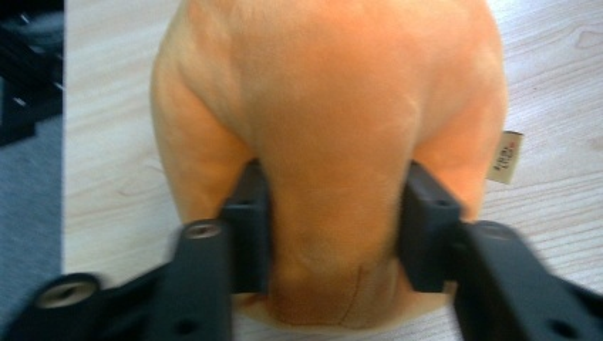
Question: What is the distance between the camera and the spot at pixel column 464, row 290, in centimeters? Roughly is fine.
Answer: 7 centimeters

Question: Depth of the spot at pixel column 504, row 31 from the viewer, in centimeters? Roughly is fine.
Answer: 18 centimeters

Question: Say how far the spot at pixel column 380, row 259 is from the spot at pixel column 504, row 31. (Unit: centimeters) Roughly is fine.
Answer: 17 centimeters

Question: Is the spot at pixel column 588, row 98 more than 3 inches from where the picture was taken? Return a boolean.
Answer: True

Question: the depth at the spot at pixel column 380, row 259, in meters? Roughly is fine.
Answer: 0.09 meters

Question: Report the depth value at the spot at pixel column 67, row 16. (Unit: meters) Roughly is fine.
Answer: 0.23 meters

